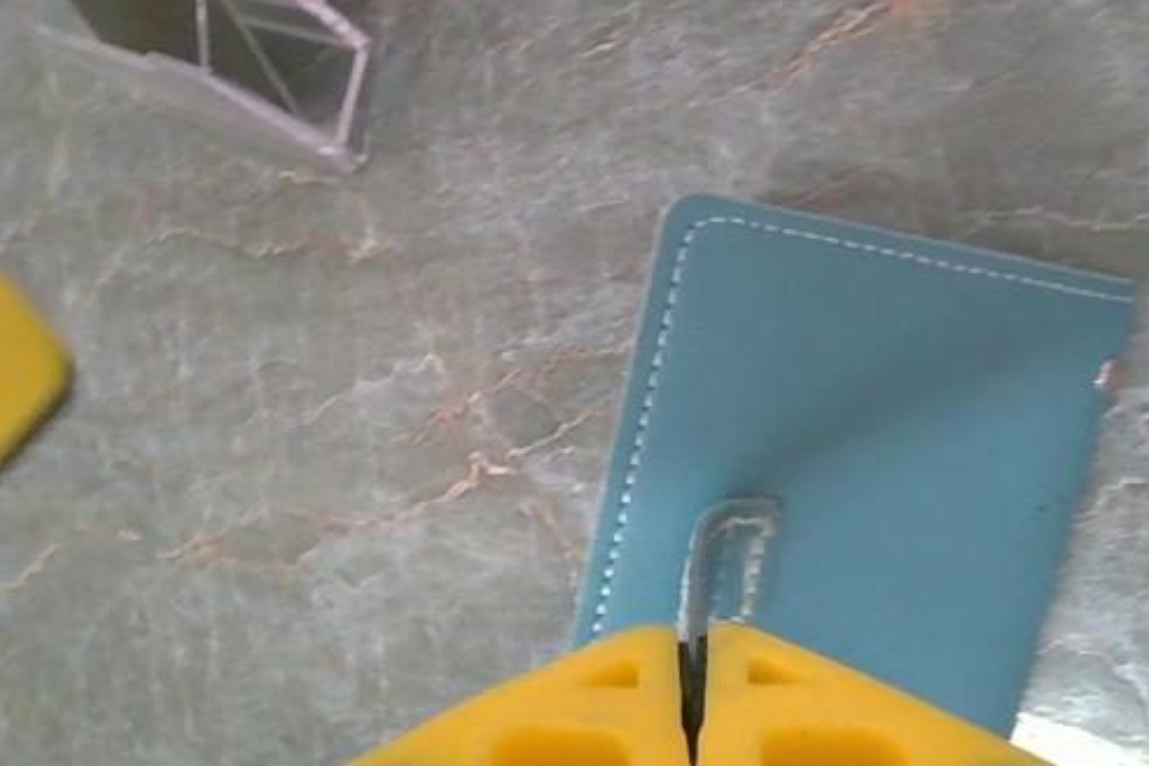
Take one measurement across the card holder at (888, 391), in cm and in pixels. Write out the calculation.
Actual span ~ 9.3 cm
Opposite edges: (623, 413), (1075, 510)
Span in pixels = sqrt((1075 - 623)**2 + (510 - 413)**2) = 462 px
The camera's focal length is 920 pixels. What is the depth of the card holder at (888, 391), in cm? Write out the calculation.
Depth = focal length * actual span / span in pixels = 920 * 9.3 / 462 = 18.5 cm
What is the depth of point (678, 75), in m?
0.194
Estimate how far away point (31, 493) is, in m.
0.343
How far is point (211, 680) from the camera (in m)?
0.295
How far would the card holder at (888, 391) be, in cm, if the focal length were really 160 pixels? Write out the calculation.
Depth = focal length * actual span / span in pixels = 160 * 9.3 / 462 = 3.2 cm
